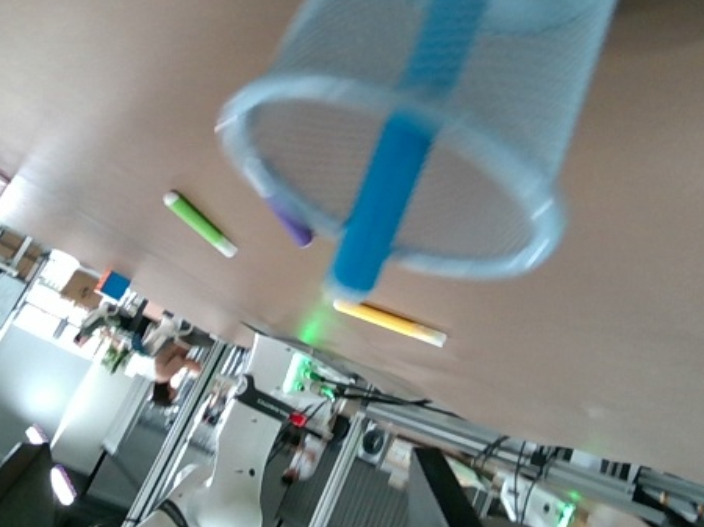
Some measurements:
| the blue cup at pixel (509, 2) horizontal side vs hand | right |
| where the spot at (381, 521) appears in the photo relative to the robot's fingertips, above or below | below |
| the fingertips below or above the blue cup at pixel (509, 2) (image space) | below |
